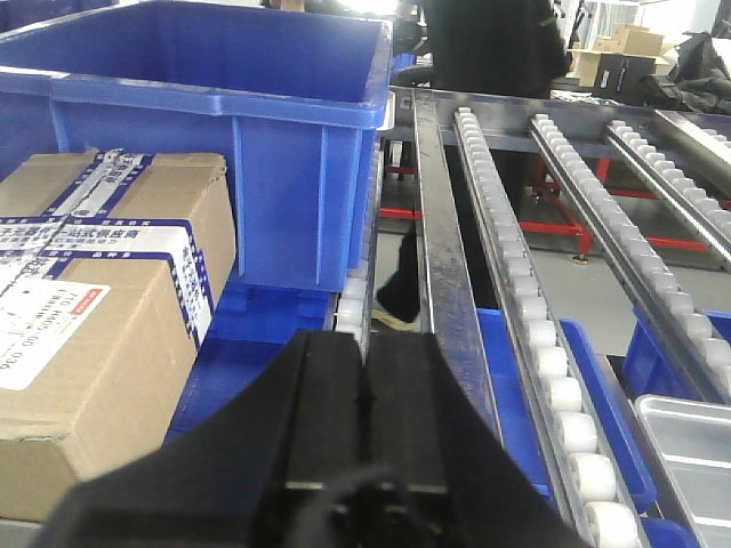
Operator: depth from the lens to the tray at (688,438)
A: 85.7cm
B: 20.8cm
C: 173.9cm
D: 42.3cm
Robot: D
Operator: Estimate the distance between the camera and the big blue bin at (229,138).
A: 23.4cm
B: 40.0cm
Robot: B
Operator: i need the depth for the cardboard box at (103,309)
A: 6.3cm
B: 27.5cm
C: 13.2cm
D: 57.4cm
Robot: B
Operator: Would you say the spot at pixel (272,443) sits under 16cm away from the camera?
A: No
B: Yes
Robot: B
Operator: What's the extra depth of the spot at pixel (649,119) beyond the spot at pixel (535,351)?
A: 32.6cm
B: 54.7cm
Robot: B
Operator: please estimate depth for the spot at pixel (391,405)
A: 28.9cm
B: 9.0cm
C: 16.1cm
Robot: B
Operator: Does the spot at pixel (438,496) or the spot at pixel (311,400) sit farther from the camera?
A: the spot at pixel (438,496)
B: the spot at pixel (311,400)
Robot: B
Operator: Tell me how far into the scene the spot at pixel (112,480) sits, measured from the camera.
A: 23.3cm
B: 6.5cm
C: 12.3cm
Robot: B
